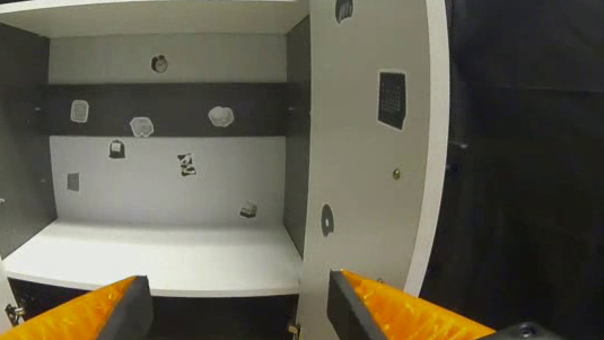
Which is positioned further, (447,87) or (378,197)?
(378,197)

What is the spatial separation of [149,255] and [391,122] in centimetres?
46.5

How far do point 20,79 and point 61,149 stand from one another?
0.193m

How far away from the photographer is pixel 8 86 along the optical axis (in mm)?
405

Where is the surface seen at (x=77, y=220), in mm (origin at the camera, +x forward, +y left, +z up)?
(624, 442, -134)

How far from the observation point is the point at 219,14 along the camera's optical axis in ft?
1.474

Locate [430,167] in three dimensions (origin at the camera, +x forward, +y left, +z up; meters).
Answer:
(0.202, -0.075, -0.001)

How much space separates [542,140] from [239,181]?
691 millimetres

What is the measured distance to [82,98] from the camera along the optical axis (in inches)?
22.71

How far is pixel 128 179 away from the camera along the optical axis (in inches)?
25.17

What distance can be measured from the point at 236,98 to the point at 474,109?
0.649 metres

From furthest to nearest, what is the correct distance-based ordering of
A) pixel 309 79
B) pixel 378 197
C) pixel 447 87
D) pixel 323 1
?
pixel 309 79 → pixel 323 1 → pixel 378 197 → pixel 447 87

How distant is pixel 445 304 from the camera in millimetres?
980

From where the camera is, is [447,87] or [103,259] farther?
[103,259]

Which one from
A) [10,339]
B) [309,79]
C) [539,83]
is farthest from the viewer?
[539,83]

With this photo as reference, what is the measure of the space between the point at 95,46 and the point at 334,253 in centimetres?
58.0

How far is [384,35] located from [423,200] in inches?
5.06

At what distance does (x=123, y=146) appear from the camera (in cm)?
62.2

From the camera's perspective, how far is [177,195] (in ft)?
2.210

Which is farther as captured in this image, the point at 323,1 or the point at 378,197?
the point at 323,1

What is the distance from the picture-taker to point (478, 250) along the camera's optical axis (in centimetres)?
89.7

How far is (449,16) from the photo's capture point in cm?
92.0

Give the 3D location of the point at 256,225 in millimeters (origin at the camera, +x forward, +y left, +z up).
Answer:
(719, 87, -128)
